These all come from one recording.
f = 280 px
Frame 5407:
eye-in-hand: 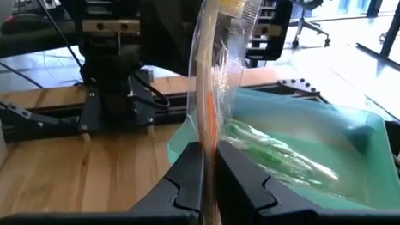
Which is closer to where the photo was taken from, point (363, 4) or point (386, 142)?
Point (386, 142).
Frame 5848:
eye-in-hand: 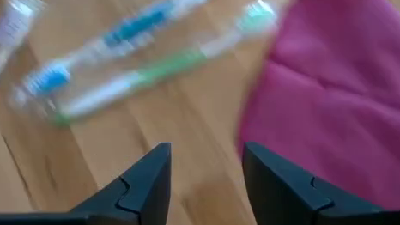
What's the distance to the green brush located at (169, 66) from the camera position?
About 213 mm.
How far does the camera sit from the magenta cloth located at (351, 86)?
About 216 mm.
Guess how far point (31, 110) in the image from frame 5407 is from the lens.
About 495 mm.
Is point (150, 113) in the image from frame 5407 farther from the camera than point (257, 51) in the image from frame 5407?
Yep.
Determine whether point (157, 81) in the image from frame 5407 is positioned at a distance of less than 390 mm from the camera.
Nope.
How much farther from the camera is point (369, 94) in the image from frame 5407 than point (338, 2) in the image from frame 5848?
2031 mm.
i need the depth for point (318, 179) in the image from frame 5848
About 75 mm.
